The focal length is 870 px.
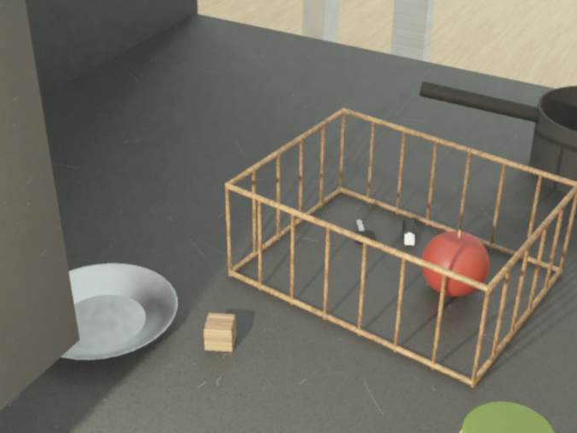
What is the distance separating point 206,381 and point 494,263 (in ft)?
1.288

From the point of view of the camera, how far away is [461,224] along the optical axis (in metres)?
1.098

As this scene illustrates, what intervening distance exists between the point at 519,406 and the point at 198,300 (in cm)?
44.3

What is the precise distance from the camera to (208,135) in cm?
133.6

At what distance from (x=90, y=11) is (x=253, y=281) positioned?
28.05 inches

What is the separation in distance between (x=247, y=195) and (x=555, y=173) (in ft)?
1.586

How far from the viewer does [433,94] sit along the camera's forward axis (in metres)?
1.202

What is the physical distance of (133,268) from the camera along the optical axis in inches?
39.79

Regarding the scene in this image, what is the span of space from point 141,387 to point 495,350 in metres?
0.366

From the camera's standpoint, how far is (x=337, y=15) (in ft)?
7.682

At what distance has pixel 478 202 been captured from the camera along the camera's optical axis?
117.7 centimetres

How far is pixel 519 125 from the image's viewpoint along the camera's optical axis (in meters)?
1.374

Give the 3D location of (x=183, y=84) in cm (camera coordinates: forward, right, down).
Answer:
(149.1, -17.9, -22.5)

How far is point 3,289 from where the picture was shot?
642 millimetres

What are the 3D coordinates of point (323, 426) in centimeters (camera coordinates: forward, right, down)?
(83.3, 3.3, 20.1)

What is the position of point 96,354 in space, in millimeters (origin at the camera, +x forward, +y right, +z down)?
(897, -196, 141)

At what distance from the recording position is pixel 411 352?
0.911 metres
